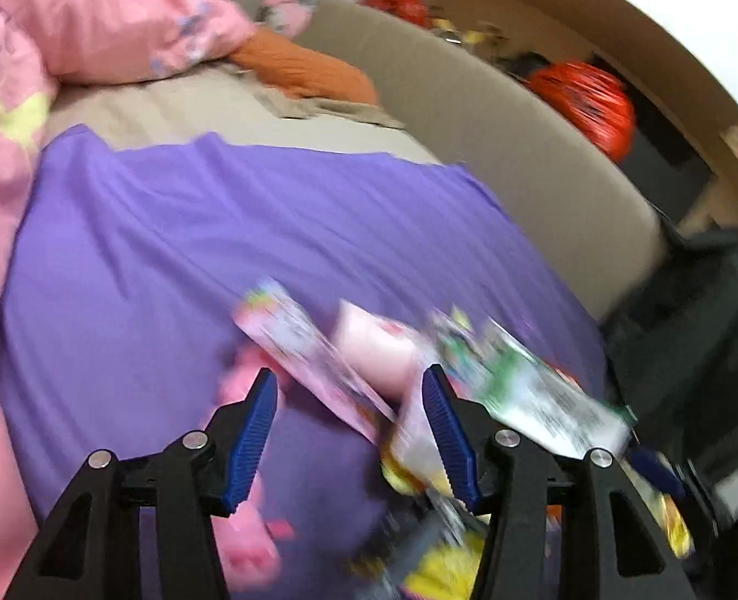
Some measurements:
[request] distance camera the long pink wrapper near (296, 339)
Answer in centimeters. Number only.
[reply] 16.8
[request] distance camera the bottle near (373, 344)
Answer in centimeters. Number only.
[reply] 20.6
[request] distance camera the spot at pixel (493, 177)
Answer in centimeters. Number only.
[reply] 81.7
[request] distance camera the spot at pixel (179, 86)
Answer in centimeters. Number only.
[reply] 39.4
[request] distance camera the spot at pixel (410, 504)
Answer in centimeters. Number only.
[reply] 15.7
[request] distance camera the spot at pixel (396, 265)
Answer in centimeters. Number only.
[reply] 34.5
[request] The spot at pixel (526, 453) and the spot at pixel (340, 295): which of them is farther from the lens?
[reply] spot at pixel (340, 295)
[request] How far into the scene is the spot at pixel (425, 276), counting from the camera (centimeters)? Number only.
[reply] 36.4
